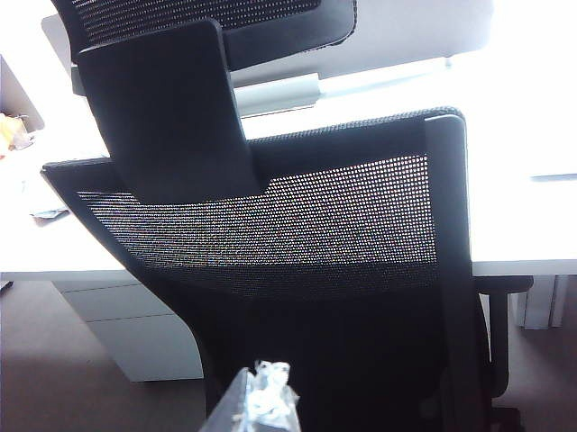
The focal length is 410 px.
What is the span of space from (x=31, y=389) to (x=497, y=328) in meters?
1.649

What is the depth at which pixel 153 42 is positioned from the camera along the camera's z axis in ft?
0.996

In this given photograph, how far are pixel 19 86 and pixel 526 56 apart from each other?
161.9 cm

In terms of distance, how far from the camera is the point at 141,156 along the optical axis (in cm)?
35.4

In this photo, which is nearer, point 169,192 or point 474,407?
point 169,192

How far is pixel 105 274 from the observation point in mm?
674

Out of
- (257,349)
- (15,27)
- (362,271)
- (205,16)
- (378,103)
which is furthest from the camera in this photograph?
(15,27)

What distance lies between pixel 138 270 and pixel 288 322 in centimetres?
22.5

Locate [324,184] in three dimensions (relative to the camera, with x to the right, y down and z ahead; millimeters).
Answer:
(28, -28, 378)

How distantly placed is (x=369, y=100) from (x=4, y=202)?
948 millimetres

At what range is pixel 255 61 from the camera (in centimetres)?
32.1

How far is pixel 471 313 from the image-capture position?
1.531ft

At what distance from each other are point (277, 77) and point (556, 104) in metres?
0.687

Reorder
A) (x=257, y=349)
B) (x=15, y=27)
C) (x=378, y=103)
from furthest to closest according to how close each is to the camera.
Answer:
1. (x=15, y=27)
2. (x=378, y=103)
3. (x=257, y=349)

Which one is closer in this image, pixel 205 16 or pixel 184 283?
pixel 205 16

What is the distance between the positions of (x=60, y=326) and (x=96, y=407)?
55.1cm

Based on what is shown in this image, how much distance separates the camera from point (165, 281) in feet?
1.940

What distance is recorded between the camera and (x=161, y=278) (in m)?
0.589

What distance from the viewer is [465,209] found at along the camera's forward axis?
0.377 meters

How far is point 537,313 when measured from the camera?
1.315m

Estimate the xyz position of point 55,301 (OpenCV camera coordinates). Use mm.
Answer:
(-1138, 418, 1969)

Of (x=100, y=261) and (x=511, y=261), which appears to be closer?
(x=511, y=261)

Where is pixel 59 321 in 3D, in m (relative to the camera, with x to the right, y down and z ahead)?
(-1.043, 0.479, 1.839)
